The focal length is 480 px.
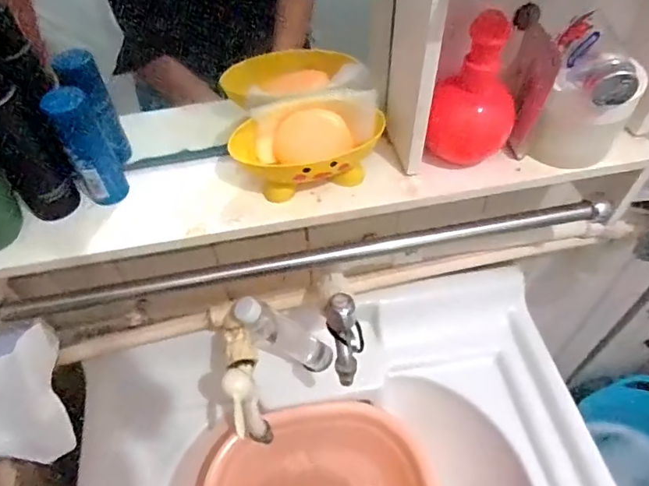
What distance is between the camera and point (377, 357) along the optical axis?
2.212 ft

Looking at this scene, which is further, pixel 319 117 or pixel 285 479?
pixel 285 479

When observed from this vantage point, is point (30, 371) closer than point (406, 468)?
Yes

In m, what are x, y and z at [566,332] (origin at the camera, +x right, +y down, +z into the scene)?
(0.458, 0.169, 0.933)

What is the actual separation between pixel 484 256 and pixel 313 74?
1.052 feet

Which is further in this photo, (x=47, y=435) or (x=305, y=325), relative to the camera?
(x=305, y=325)

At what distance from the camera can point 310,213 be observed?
0.40m

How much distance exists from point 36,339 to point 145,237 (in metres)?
0.15

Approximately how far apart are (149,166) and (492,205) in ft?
1.31

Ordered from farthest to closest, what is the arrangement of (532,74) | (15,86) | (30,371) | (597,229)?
1. (597,229)
2. (532,74)
3. (15,86)
4. (30,371)

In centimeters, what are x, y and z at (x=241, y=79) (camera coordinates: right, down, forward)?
(-7.6, -14.8, 43.7)

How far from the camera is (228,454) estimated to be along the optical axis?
59.9 cm

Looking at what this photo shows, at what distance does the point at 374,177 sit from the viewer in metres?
0.41

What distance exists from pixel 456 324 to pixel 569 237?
0.18 m

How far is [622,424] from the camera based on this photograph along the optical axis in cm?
119.0

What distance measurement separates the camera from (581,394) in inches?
48.62

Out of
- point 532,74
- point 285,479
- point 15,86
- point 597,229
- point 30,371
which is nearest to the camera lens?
point 30,371

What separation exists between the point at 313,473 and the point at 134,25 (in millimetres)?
740

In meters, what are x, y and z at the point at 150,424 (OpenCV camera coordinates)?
(-0.218, 0.227, 0.599)

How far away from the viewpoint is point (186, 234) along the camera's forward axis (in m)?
0.38

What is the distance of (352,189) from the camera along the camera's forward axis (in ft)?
1.32

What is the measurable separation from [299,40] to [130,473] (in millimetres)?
746

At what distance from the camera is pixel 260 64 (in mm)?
444
